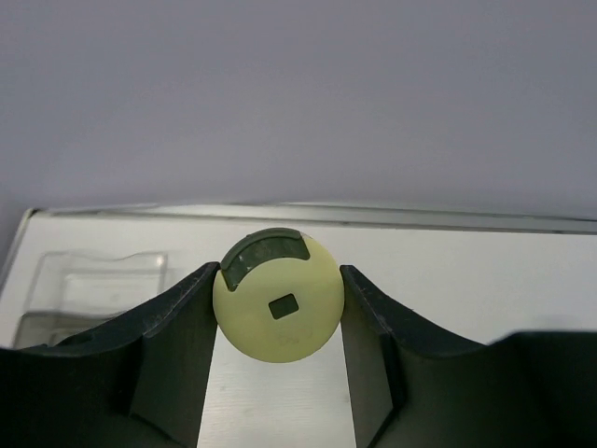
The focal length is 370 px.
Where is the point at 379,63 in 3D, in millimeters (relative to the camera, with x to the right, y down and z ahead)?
(87, -171, 372)

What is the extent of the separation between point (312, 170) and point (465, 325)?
1.072ft

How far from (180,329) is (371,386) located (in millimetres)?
51

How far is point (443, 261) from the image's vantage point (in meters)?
0.594

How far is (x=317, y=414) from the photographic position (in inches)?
18.50

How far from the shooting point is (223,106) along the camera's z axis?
42.0cm

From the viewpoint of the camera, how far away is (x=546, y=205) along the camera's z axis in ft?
2.096

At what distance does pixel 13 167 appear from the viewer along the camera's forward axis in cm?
51.0

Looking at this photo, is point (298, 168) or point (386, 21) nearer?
point (386, 21)

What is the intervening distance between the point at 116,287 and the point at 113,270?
0.098 ft

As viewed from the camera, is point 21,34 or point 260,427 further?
point 260,427

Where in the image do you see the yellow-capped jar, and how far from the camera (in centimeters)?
[280,313], 12.7 centimeters

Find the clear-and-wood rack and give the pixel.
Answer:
[89,280]

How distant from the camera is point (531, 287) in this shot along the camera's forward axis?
585 mm

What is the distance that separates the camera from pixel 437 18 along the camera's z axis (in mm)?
328

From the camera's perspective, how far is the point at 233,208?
2.032 ft

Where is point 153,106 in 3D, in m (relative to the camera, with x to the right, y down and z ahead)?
(-0.163, -0.142, 0.418)

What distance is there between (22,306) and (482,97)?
2.156 feet

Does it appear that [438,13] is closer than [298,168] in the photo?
Yes
